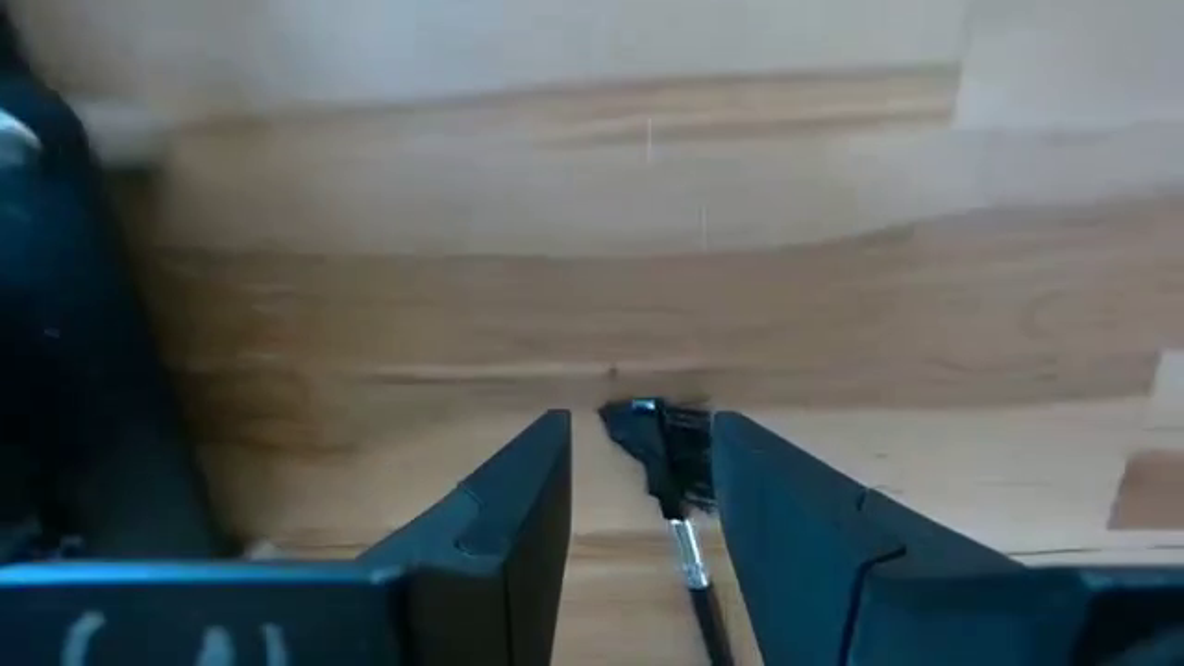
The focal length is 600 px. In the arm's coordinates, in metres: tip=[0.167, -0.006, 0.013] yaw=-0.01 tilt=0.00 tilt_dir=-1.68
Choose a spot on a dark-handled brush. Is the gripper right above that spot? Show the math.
Dark-handled brush: at (659, 431)
Where the gripper would land: (642, 385)
Offset right in the image ≈ 0.004 m
Offset up in the image ≈ -0.009 m
Image right, in the arm's axes = (cos(yaw), sin(yaw)) = (cos(-0.01), sin(-0.01)) = (1.000, -0.010)
Image up, in the arm's axes = (-sin(yaw), cos(yaw)) = (0.010, 1.000)
Move = offset right × image right + offset up × image up = 0.004 × (1.000, -0.010) + (-0.009) × (0.010, 1.000) = (0.004, -0.009) m
New position = tip + move = (0.167, -0.006) + (0.004, -0.009) = (0.171, -0.015) m
Length of the move = √(0.004² + (-0.009)²) = 0.010 m
Lined up (within 0.02 m)? 0.010 < 0.02, so yes
